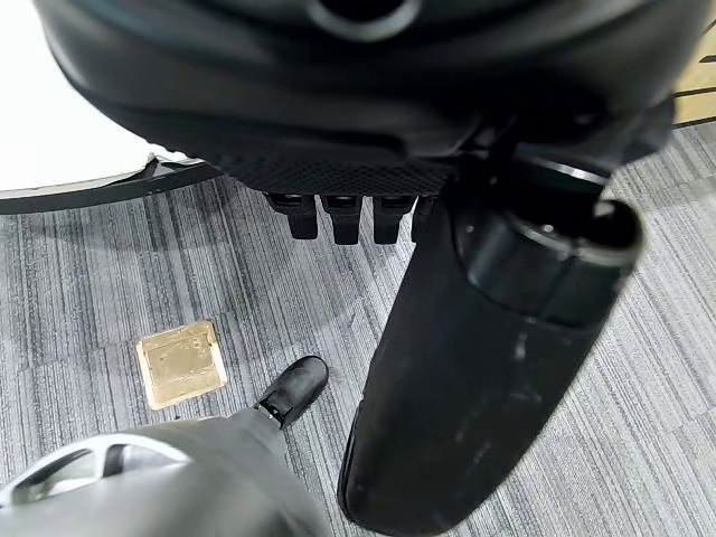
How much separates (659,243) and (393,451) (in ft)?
3.445

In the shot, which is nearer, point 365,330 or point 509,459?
point 509,459

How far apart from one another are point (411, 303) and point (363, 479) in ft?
0.151

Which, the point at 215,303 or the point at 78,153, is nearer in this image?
the point at 78,153

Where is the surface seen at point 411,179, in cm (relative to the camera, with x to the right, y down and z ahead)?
(0.8, -2.1, 7.2)

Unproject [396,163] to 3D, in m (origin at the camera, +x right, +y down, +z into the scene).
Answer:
(0.004, -0.021, 0.062)

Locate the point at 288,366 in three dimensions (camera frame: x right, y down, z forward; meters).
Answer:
(-0.152, 0.150, 0.604)

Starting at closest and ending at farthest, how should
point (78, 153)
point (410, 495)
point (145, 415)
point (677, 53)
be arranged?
point (677, 53) → point (410, 495) → point (78, 153) → point (145, 415)

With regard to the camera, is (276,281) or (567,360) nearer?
(567,360)

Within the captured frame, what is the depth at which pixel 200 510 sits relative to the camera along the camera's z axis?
0.498ft

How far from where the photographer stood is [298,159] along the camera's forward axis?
6.4 cm

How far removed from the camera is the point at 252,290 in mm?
636

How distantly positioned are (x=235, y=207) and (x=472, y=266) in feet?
2.340

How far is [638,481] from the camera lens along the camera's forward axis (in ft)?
2.103

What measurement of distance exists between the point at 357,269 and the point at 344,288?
0.161 ft

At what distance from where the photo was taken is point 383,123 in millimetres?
52

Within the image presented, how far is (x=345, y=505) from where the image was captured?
88mm

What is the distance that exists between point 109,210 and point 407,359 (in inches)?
30.77

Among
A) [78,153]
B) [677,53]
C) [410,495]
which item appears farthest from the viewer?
[78,153]

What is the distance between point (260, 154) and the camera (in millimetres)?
63

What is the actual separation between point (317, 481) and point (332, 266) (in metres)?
0.374

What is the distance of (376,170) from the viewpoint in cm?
6.9

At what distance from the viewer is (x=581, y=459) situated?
63.7cm
